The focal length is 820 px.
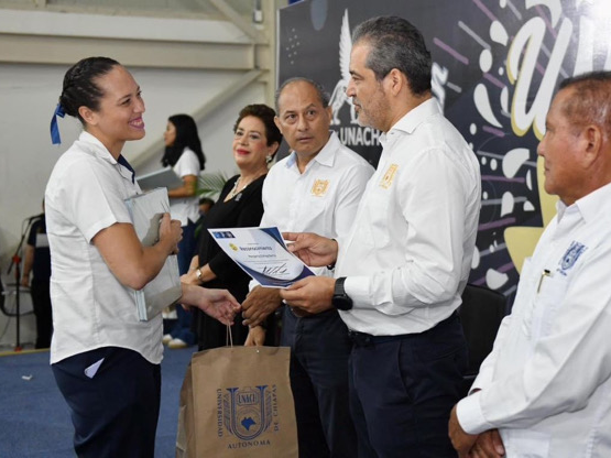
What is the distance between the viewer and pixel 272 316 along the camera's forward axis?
331cm

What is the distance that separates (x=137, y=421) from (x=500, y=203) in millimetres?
1966

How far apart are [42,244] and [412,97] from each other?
5954mm

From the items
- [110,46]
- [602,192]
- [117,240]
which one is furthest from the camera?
[110,46]

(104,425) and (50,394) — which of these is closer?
(104,425)

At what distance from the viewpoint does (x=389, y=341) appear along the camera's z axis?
212 cm

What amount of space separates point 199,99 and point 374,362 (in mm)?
6834

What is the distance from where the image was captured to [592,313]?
1473mm

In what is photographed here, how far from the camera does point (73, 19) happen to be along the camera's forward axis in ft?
25.9

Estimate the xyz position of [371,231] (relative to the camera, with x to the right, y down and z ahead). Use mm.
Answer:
(171, 7, 2122)

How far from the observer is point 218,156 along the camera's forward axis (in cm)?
874

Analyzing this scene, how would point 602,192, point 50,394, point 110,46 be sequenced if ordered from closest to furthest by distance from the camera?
point 602,192, point 50,394, point 110,46

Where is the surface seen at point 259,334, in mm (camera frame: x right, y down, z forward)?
(-180, 410, 3218)

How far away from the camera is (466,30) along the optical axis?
3692 millimetres

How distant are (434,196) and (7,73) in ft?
22.5

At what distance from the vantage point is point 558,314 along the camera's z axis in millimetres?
1529

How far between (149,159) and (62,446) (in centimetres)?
451

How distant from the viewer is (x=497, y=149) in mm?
3545

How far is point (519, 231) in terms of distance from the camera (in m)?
3.42

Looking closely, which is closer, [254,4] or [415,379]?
[415,379]

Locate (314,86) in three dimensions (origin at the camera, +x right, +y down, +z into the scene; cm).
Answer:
(3, -53, 304)

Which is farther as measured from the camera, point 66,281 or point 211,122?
point 211,122

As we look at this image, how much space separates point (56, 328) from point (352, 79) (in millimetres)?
1025
